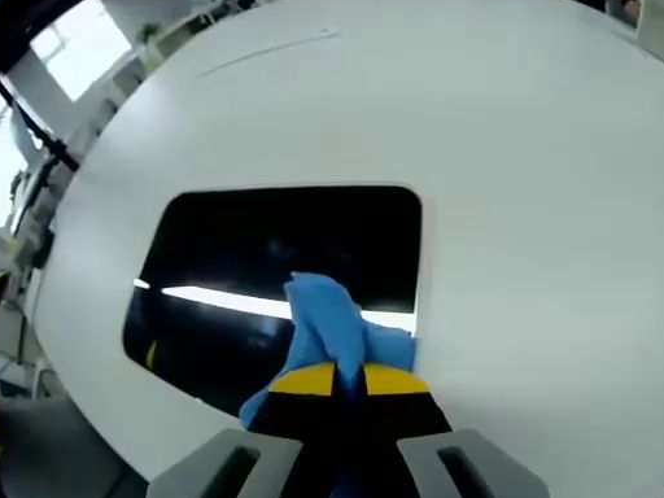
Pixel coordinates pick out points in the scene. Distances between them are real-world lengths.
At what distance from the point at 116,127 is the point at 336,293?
29.45 inches

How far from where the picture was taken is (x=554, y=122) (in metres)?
0.162

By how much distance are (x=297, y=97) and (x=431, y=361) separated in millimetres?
269

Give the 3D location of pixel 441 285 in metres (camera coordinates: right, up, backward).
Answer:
(0.059, -0.020, -0.140)

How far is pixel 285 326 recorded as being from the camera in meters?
0.148

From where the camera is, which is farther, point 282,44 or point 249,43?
point 249,43

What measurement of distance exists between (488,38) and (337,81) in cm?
23.4

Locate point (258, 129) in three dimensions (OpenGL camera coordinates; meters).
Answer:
(-0.074, 0.120, -0.249)

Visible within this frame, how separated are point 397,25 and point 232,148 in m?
0.317

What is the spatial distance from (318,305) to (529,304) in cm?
11.5

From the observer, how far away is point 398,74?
23.4 cm

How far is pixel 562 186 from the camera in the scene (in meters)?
0.139

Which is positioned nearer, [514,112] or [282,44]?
[514,112]

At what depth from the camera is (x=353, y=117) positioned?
0.714 feet

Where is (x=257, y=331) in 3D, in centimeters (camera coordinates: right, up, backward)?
(-4.4, -4.9, -15.2)

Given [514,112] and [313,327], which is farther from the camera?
[514,112]

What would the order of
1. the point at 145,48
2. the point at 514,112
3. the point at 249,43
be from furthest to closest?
1. the point at 145,48
2. the point at 249,43
3. the point at 514,112

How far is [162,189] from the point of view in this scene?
0.839 ft

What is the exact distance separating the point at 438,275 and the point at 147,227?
26.9cm

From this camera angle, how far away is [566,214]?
0.429ft

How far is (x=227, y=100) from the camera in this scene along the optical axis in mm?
307

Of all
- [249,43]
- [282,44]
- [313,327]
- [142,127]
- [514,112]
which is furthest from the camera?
[249,43]

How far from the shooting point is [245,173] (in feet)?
0.728
